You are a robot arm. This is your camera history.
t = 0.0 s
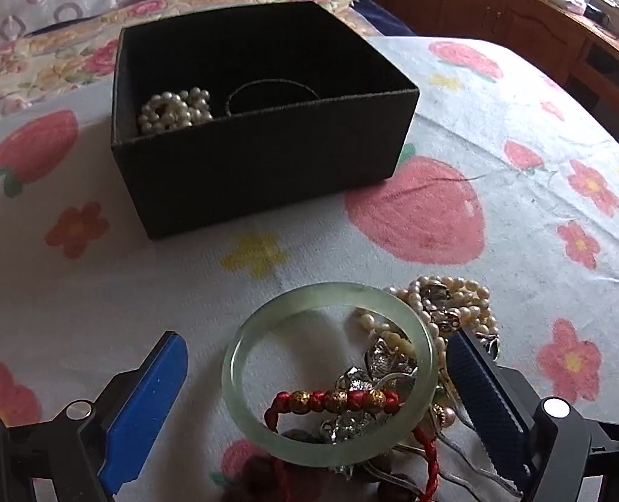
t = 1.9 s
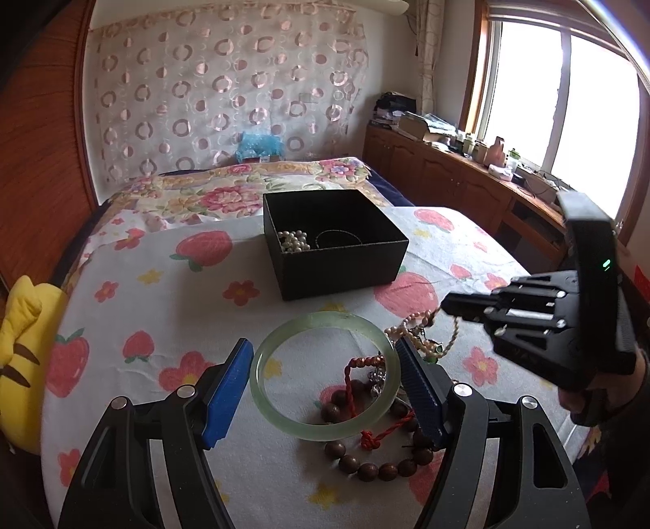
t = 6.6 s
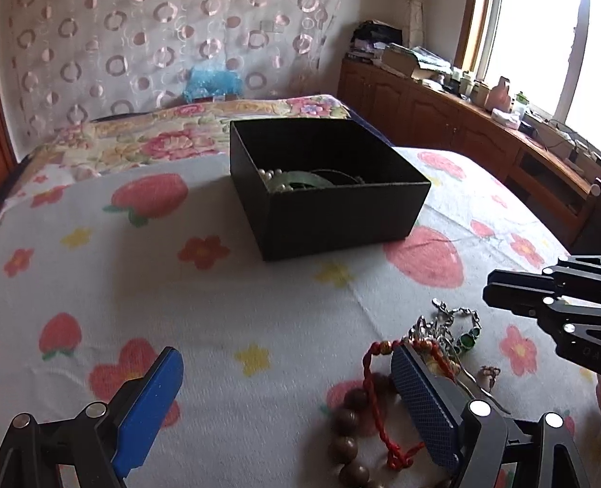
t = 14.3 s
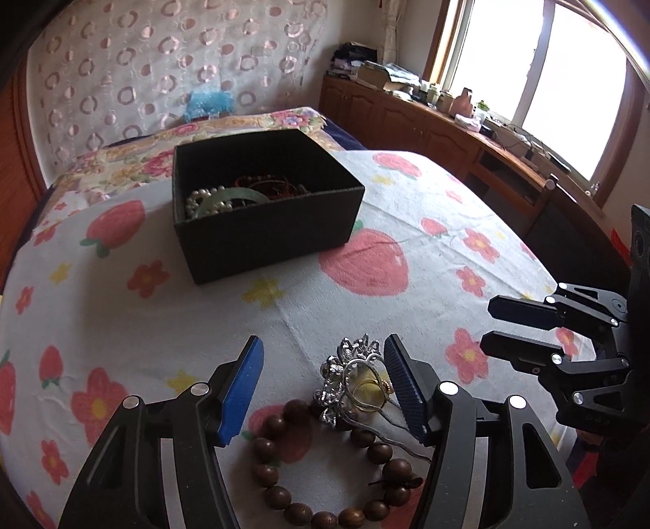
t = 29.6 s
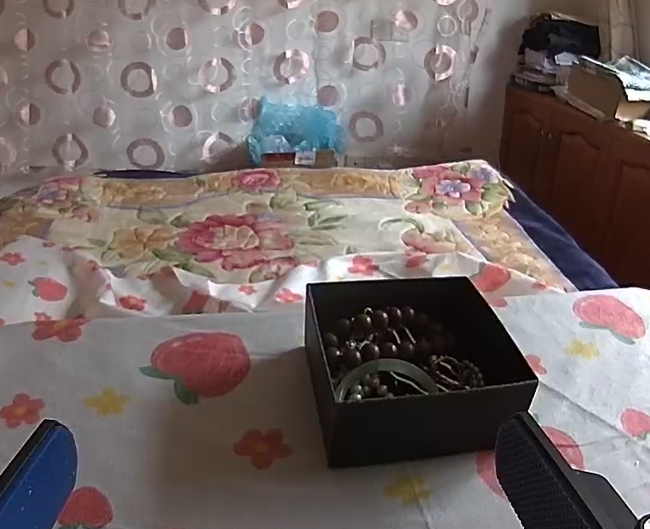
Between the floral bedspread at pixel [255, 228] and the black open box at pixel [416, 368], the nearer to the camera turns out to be the black open box.
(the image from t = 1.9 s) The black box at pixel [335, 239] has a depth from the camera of 314 mm.
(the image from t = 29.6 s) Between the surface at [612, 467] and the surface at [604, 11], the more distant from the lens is the surface at [604, 11].
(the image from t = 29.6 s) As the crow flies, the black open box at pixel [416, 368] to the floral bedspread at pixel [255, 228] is 950 mm.
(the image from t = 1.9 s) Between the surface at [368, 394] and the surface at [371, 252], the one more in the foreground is the surface at [368, 394].
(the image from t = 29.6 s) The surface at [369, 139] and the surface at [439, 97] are 372 mm apart.
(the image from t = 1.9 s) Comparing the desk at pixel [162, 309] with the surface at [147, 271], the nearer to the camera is the desk at pixel [162, 309].
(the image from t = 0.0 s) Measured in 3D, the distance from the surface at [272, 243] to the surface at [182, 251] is 40 mm.
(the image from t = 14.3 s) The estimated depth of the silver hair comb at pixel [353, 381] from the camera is 139 mm.
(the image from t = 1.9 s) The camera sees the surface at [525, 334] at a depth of 125 mm.
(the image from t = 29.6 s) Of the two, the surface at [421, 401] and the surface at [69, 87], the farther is the surface at [69, 87].
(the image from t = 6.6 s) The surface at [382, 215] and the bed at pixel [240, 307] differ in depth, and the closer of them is the bed at pixel [240, 307].
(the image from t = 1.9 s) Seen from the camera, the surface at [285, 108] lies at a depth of 1702 mm.
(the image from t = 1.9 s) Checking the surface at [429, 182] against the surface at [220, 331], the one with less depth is the surface at [220, 331].
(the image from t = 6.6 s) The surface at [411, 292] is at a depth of 199 mm.
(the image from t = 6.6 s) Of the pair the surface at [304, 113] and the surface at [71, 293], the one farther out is the surface at [304, 113].
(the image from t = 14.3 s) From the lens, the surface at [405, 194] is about 288 mm away.
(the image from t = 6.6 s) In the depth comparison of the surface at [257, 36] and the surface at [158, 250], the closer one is the surface at [158, 250].
